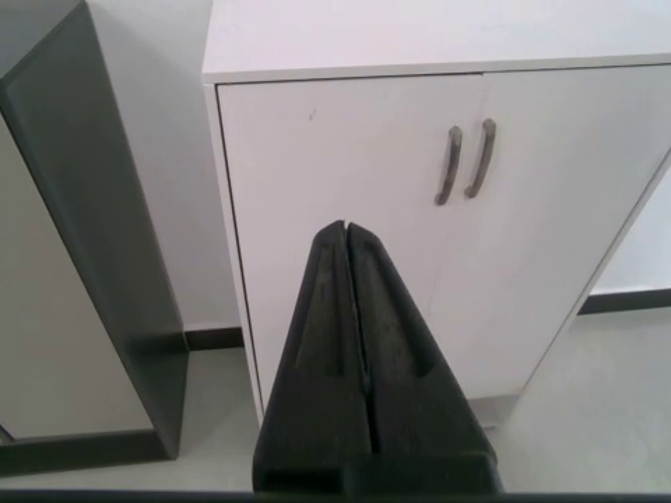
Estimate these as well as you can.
sensor-to-pixel (80, 275) distance = 51.6 centimetres.
sensor-to-pixel (30, 465) distance = 81.1 centimetres.
sensor-to-pixel (45, 246) distance = 47.7 centimetres.
sensor-to-pixel (622, 481) distance = 89.9 centimetres.
sensor-to-pixel (646, 302) distance = 118.4 centimetres.
sensor-to-pixel (148, 288) distance = 76.4 centimetres.
sensor-to-pixel (470, 238) distance = 55.9 centimetres.
Euclidean pixel (148, 288)–pixel (646, 302) = 117.9 centimetres.
